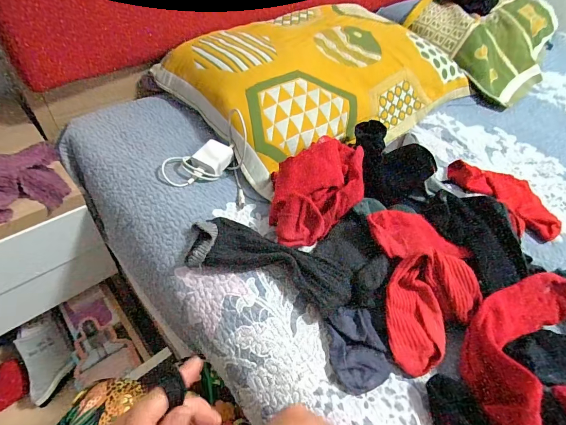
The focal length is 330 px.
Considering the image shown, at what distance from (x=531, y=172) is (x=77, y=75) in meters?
0.808

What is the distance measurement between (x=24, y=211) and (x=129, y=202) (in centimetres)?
13.2

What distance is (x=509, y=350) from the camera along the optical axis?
362 millimetres

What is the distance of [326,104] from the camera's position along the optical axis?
1.773ft

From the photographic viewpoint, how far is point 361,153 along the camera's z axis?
1.562 ft

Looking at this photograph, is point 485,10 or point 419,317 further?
point 485,10

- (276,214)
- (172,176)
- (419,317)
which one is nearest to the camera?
(419,317)

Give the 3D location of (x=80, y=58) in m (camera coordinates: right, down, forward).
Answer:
(-0.344, -0.261, 0.553)

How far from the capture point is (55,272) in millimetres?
557

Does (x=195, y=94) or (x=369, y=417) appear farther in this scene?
(x=195, y=94)

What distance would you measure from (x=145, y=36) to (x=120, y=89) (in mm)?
112

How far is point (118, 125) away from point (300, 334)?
0.422m

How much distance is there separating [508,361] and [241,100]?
17.99 inches

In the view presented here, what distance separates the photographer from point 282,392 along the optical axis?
327 millimetres

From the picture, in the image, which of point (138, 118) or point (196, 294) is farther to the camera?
point (138, 118)

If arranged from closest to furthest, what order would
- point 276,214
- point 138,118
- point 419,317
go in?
1. point 419,317
2. point 276,214
3. point 138,118

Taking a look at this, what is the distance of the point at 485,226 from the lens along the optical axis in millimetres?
404

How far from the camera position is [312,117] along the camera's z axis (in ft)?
1.719

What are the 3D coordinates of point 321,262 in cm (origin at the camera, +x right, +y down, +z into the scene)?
(4.7, 6.1, 39.9)

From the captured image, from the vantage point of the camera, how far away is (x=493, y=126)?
2.174ft

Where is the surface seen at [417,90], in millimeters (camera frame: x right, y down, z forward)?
(262, -237, 640)

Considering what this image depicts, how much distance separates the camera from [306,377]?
332 mm

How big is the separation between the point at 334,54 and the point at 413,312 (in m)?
0.467
